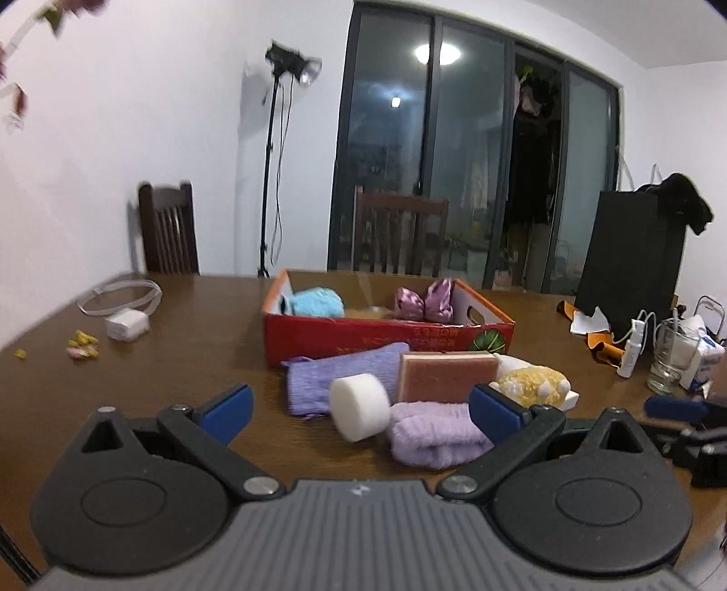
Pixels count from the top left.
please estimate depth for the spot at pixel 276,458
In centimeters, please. Approximately 26 cm
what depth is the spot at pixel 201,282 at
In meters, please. Approximately 0.71 m
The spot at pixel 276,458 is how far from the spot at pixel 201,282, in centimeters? Approximately 56 cm
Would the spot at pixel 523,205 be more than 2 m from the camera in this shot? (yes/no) Yes
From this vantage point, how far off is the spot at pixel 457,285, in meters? Approximately 0.61 m
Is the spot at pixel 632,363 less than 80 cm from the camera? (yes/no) Yes
